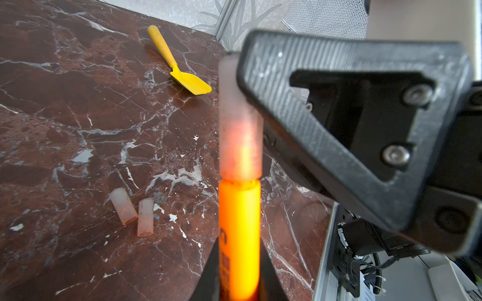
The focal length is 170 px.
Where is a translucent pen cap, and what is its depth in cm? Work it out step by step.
Pixel: (240, 118)
Edge pixels: (219, 117), (261, 117)
Apparent size = 261 - 219 = 42 px
Physical size: about 1.3 cm
Distance = focal length * physical size / apparent size = 170 * 1.3 / 42 = 5.3 cm
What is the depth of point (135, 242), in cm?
18.1
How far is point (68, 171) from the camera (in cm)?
18.3
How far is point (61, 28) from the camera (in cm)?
28.5
